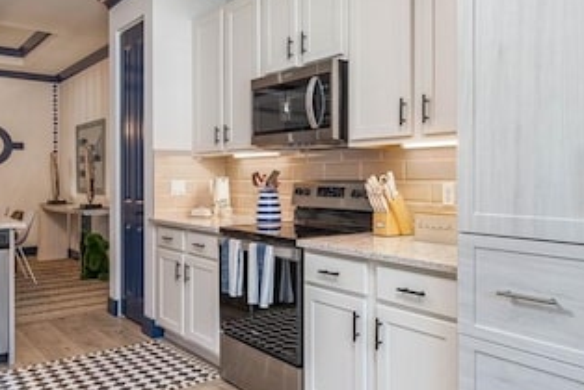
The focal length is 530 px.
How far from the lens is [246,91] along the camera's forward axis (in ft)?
11.0

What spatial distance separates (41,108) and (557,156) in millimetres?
7643

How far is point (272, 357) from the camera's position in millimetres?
2670

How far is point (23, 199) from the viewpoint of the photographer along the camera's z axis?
293 inches

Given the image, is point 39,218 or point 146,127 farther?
point 39,218

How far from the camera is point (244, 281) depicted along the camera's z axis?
2773 millimetres

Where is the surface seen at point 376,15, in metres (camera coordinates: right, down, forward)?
(0.40, -0.85, 2.46)

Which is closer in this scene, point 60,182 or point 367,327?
point 367,327

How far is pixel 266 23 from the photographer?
10.3ft

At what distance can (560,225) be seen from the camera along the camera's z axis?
1398mm

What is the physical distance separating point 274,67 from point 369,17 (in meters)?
0.78

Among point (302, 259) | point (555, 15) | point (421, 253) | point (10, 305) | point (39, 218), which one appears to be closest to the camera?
point (555, 15)

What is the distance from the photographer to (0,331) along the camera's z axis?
332 centimetres

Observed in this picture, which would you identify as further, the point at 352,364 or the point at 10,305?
the point at 10,305

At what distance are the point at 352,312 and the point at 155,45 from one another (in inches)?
98.3

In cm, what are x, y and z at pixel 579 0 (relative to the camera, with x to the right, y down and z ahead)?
(74, -50, 134)

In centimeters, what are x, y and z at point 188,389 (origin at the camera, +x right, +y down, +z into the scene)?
(-57, 108, 296)

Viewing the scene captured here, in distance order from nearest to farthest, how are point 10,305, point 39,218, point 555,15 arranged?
1. point 555,15
2. point 10,305
3. point 39,218

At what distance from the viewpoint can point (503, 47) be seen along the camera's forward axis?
1.51 metres

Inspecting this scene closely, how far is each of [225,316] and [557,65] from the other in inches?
85.3

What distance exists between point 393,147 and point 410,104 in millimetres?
506

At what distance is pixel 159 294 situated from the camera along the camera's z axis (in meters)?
3.74

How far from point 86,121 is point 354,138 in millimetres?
5295
